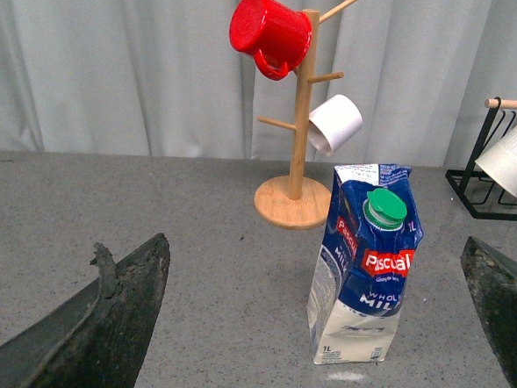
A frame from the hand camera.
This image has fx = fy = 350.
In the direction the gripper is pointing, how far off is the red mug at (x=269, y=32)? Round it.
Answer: 0.32 meters.
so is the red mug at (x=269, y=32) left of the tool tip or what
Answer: Yes.
